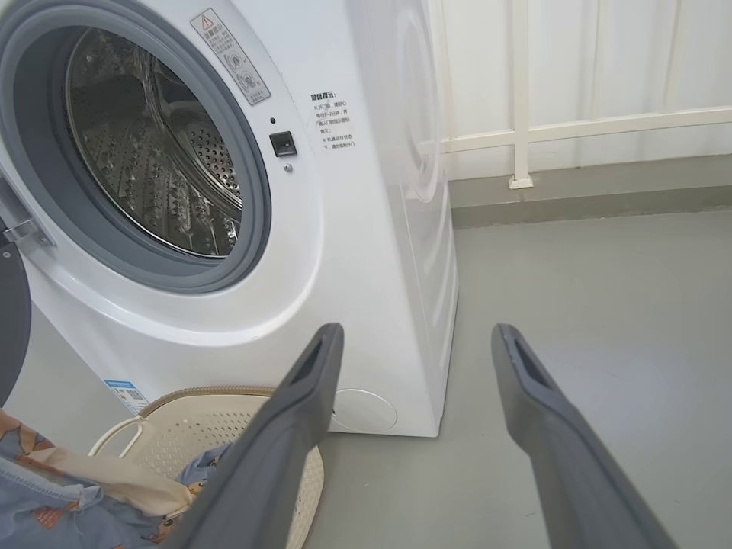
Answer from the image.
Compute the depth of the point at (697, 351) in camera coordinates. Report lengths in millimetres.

566 mm.

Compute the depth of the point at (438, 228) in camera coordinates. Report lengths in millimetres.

588 mm.

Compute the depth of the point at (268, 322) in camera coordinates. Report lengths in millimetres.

502 mm.

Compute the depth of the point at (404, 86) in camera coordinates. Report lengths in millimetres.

414 mm.

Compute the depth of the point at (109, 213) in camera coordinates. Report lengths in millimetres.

531 mm.

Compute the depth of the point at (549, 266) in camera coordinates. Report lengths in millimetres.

859 mm.

